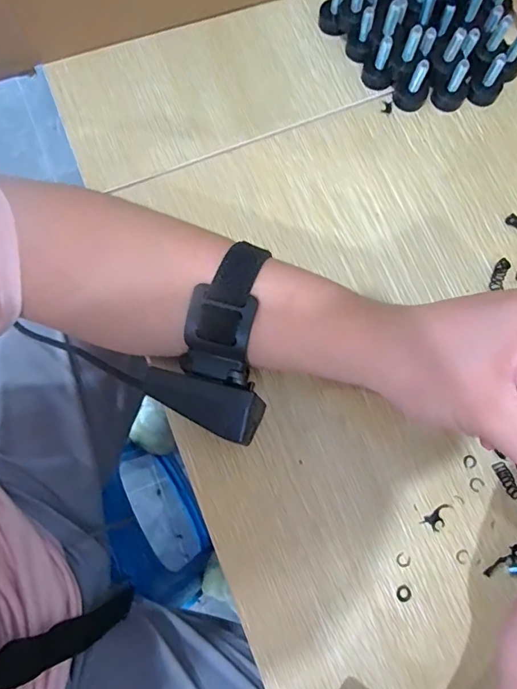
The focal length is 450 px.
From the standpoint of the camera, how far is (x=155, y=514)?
3.230 feet

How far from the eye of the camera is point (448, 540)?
277 millimetres

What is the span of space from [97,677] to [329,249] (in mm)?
414

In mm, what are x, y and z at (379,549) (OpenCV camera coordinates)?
(75, 127, 276)

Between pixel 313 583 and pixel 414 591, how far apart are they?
6.1 cm

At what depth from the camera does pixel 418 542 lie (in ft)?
0.907

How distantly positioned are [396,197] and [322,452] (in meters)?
0.189

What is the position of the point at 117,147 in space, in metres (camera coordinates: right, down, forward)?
(-0.103, -0.144, 0.340)

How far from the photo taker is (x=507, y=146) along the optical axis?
33.7 cm

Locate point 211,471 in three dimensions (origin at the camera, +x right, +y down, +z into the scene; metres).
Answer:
(-0.030, 0.081, 0.290)

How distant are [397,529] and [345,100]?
0.310 metres

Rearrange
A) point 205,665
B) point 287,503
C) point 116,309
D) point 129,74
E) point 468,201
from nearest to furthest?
point 116,309 < point 287,503 < point 468,201 < point 129,74 < point 205,665

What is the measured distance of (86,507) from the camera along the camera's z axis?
0.459 metres

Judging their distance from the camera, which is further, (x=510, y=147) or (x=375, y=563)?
(x=510, y=147)

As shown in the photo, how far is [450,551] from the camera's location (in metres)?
0.275

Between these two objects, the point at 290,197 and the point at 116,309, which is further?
the point at 290,197

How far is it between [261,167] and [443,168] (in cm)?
13.5

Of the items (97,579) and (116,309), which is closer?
(116,309)

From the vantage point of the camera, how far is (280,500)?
0.286m

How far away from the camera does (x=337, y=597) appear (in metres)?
0.272

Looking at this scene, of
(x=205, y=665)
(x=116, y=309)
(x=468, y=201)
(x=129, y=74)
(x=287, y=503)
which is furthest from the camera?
(x=205, y=665)

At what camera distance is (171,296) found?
0.837ft

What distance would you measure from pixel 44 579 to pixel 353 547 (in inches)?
10.39
